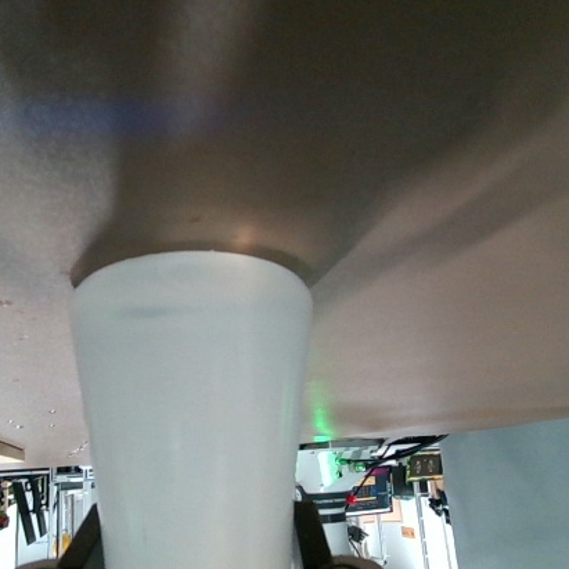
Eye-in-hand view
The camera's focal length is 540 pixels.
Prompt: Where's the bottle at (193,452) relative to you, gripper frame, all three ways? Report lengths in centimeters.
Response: 0.0 left / 3.6 up / 3.8 back

